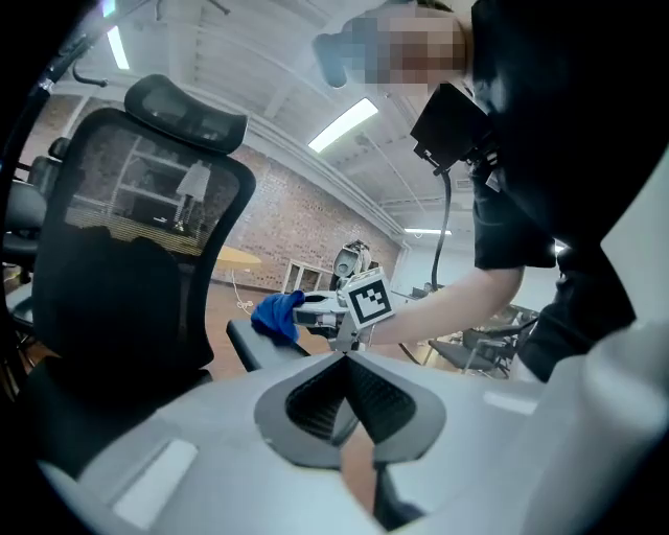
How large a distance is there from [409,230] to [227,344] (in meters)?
4.401

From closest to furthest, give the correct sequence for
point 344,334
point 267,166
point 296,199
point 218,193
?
point 344,334
point 218,193
point 267,166
point 296,199

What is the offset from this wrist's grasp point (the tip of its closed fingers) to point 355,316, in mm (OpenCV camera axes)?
(14, 11, 113)

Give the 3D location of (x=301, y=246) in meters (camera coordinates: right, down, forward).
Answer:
(-0.797, -0.528, 3.099)

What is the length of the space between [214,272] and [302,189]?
2.194 meters

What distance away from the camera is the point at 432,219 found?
11.747ft

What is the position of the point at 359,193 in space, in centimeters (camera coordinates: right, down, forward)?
(40.5, -176.4, 330.4)

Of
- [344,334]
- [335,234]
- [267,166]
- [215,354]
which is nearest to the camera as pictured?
[344,334]

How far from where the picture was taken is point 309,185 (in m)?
2.927

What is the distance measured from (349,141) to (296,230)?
190.9 cm

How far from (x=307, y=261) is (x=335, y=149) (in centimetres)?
231.6

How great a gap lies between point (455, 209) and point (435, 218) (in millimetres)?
696

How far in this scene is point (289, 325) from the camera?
0.242m

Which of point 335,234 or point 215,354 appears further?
point 335,234

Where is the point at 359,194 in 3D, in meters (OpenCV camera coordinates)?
(0.409, -1.757, 3.340)

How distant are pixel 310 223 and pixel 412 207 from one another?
7.923ft

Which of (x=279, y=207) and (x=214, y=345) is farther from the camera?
(x=279, y=207)

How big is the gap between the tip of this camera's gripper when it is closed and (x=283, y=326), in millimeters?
164

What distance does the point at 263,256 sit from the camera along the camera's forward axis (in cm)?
264.8

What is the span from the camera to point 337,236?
3653 mm

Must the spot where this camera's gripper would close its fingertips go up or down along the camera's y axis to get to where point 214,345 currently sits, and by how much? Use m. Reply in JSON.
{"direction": "down", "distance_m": 0.498}

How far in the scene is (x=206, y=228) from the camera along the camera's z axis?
0.989ft

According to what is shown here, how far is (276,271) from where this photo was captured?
9.364 feet

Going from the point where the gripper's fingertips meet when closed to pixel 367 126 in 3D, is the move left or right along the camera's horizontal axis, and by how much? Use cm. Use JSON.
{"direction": "right", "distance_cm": 39.0}

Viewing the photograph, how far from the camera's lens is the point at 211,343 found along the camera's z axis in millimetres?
933

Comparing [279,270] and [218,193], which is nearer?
[218,193]

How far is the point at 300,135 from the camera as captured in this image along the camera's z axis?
2.235 meters
